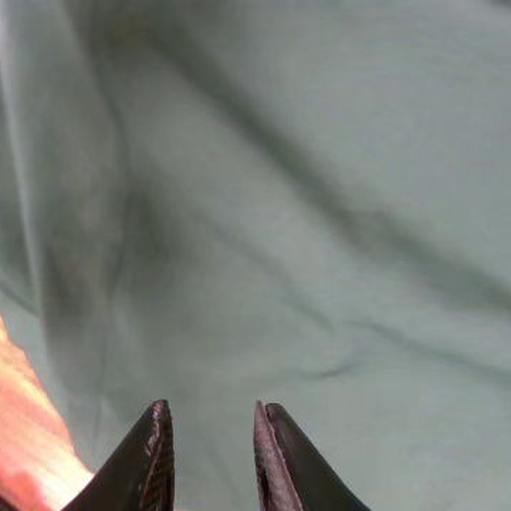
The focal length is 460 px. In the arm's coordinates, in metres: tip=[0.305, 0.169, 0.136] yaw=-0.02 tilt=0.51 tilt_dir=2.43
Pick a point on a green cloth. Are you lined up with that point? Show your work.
Green cloth: pixel (315, 205)
Going straight down, the gripper lands at: (342, 296)
Offset right in the picture ~ -0.015 m
Offset up in the picture ~ 0.046 m
Picture right, in the arm's axes = (cos(yaw), sin(yaw)) = (cos(-0.02), sin(-0.02)) = (1.000, -0.020)
Picture up, in the arm's axes = (-sin(yaw), cos(yaw)) = (0.020, 1.000)
Move = offset right * picture right + offset up * picture up = -0.015 * (1.000, -0.020) + 0.046 * (0.020, 1.000) = (-0.014, 0.046) m
Goal = tip + move = (0.305, 0.169) + (-0.014, 0.046) = (0.291, 0.215) m
Distance to move = sqrt((-0.014)**2 + 0.046**2) = 0.048 m
Lined up (within 0.02 m)? 0.048 >= 0.02, so no
